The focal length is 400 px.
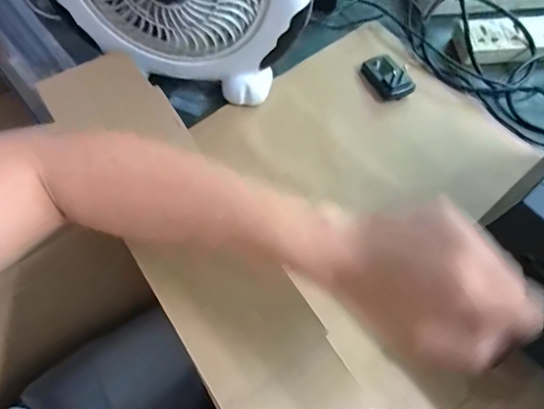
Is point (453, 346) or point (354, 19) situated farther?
point (354, 19)

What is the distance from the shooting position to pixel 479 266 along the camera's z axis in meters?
0.229

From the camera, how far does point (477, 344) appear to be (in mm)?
231

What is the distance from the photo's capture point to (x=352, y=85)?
52.3 centimetres

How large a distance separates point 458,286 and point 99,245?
412 mm

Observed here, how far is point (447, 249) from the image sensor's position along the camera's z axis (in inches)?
9.29

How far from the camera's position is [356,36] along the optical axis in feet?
1.832

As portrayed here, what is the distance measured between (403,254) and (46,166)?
0.752ft

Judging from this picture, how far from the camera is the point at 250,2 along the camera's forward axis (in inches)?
15.48

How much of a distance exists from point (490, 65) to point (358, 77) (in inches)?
7.72

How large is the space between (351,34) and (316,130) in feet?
0.590

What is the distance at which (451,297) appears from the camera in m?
0.230

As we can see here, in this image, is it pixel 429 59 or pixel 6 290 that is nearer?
pixel 6 290

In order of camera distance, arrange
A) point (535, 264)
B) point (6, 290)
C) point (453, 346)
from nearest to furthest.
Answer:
1. point (453, 346)
2. point (535, 264)
3. point (6, 290)

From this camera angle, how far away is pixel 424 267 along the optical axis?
0.781ft

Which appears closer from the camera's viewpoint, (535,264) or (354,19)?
(535,264)

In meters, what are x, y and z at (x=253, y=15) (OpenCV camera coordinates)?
(-0.019, -0.189, 0.404)

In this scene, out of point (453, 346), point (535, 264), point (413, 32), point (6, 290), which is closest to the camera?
point (453, 346)

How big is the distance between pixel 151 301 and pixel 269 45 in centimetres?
36.7

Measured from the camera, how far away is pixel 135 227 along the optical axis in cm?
28.3

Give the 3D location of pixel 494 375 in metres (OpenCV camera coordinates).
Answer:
(0.199, 0.153, 0.360)

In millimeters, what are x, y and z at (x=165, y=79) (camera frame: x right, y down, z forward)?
(-131, -154, 497)

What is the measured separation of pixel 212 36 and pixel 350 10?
0.759 feet
